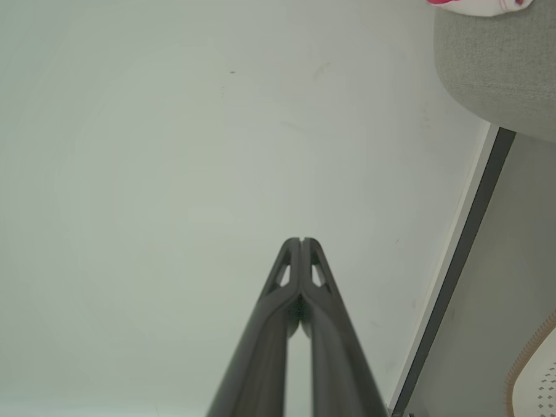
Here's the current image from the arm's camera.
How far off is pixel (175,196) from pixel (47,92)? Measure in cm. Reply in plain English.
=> The 3D distance between pixel (47,92) and pixel (175,196) comes to 30.5 centimeters.
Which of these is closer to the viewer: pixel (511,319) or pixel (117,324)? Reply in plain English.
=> In the comparison between pixel (511,319) and pixel (117,324), the closer to the camera is pixel (511,319).
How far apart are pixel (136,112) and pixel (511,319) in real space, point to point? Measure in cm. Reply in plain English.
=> Between pixel (136,112) and pixel (511,319), the distance is 88.1 centimeters.
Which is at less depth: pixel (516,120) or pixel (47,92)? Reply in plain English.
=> In the depth comparison of pixel (516,120) and pixel (47,92), the closer one is pixel (516,120).
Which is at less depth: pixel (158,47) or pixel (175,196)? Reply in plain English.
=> Looking at pixel (158,47) and pixel (175,196), what sits nearer the lens is pixel (158,47).
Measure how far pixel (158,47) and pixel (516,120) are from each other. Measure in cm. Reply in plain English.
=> The real-world distance between pixel (158,47) and pixel (516,120) is approximately 58.0 centimeters.
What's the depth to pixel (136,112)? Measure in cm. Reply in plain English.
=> Along the camera's viewing axis, pixel (136,112) is 62.6 centimeters out.
